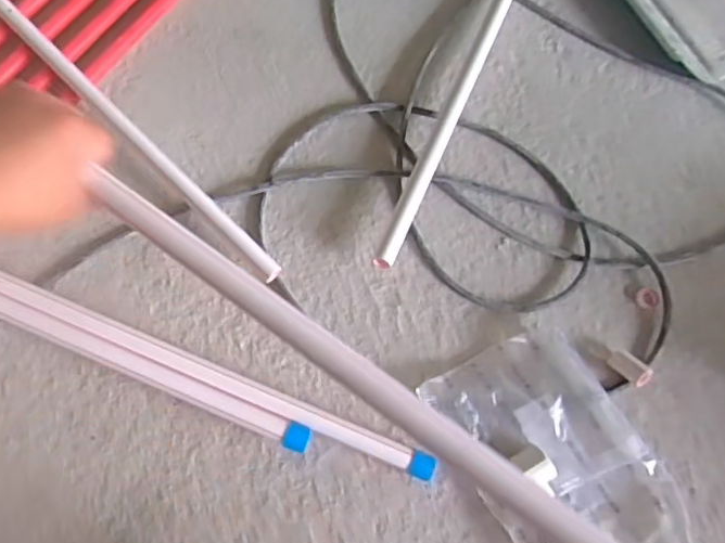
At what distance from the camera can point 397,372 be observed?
618 mm

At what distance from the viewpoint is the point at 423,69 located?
2.342 ft

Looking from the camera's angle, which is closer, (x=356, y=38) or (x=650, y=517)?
(x=650, y=517)

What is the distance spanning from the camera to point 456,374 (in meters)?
0.618

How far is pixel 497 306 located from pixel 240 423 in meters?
0.276

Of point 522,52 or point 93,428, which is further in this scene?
point 522,52

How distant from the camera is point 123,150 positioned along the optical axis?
0.616 metres

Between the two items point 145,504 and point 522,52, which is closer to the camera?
point 145,504

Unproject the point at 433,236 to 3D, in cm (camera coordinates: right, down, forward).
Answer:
(6.9, -3.8, 66.3)

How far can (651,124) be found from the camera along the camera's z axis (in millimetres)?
753

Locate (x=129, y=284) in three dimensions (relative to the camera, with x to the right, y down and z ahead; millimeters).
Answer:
(-236, 13, 593)

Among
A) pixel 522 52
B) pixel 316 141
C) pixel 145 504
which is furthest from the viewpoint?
pixel 522 52

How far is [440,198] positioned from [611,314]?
0.204 meters

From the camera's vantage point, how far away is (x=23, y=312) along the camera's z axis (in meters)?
0.535

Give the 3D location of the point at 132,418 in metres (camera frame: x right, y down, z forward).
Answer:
(-0.215, 0.136, 0.554)

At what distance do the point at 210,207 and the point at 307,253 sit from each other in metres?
0.112

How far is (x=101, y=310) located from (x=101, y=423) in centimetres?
10.7

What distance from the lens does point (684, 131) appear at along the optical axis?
758 millimetres

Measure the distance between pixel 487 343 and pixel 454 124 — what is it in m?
0.232

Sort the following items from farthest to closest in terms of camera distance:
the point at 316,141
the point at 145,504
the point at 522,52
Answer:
1. the point at 522,52
2. the point at 316,141
3. the point at 145,504

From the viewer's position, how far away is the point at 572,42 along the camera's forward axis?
770mm

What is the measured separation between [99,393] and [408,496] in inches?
11.73

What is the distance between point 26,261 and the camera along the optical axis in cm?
57.5
